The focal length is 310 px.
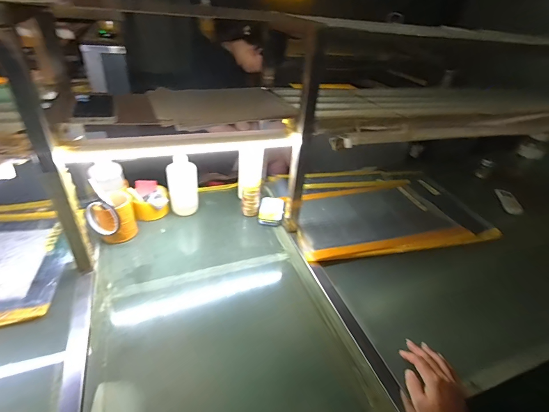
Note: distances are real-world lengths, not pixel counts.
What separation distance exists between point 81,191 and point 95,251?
161mm

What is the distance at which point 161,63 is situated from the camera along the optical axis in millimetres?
2460

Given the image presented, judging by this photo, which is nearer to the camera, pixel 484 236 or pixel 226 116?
pixel 226 116

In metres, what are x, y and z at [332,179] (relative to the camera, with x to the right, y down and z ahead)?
(0.228, -0.104, 1.235)

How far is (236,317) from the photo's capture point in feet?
2.134

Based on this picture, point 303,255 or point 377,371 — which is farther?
point 303,255

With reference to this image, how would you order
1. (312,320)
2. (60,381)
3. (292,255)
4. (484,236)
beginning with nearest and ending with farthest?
(60,381) < (312,320) < (292,255) < (484,236)

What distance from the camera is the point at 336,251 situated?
0.808 m

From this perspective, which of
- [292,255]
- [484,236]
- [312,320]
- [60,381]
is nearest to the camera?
[60,381]

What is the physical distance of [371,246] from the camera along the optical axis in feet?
2.778

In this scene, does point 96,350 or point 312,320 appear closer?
point 96,350

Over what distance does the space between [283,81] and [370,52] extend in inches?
32.70

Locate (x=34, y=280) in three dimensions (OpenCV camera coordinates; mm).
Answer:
(-499, 155, 653)

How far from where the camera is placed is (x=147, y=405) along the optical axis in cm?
50.1

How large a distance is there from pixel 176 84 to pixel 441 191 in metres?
2.208

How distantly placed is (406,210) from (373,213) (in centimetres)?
13.6

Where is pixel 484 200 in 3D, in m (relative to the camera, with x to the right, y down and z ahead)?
(0.951, -0.027, 1.423)

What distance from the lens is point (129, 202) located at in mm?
762

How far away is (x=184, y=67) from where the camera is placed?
95.76 inches

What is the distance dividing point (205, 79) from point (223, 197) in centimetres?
179.3

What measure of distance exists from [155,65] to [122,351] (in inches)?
96.91

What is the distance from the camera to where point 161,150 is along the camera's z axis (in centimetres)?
82.0

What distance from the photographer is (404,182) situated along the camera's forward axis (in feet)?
4.048
